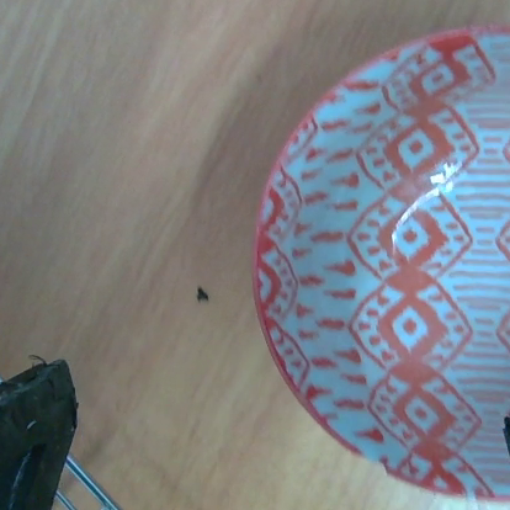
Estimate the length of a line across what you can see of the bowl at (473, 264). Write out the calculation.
Physical size ≈ 11.5 cm
Edge pixels: (468, 30), (468, 497)
Apparent size = 497 - 30 = 467 px
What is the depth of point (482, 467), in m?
0.124
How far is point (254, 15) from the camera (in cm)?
18.2
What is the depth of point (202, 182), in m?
0.185
